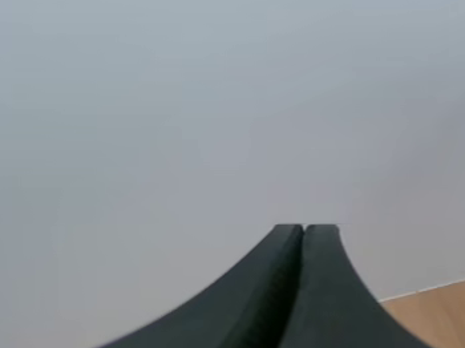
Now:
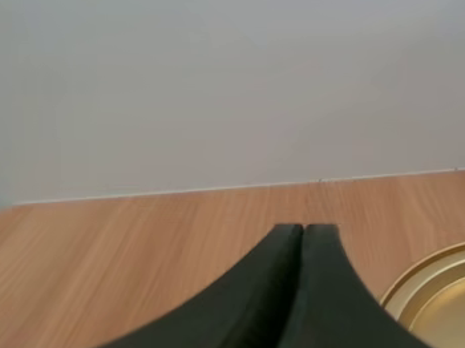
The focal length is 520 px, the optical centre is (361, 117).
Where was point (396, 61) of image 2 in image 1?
[351, 216]
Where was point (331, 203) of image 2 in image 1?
hidden
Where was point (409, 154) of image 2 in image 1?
[373, 287]
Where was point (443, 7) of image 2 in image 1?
[385, 168]
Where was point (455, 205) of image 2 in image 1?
[418, 334]
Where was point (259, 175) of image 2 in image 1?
hidden
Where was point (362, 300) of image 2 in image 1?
on the gripper
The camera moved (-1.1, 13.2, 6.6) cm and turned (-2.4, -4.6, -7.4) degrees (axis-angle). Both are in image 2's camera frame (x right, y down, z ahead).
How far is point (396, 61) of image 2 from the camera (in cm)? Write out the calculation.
Same point in image 1: (351, 216)
Lens distortion: small
Corrected for the turn = (351, 216) rotated by (2.4, 4.6, 7.4) degrees = (381, 194)
Shift in y = 194 - 61 = 133 px
Pixels from centre = 194 - 117 = 77 px
Depth = (focal length × move down - pixels from centre × move ahead) / shift = (520 × 13.2 - 77 × 6.6) / 133 = (6864 - 508.2) / 133 = 6355.8 / 133 = 47.8 cm
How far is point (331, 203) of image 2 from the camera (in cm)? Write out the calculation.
Same point in image 1: hidden, so can't triangulate
Depth by eye ≈ 48.6 cm
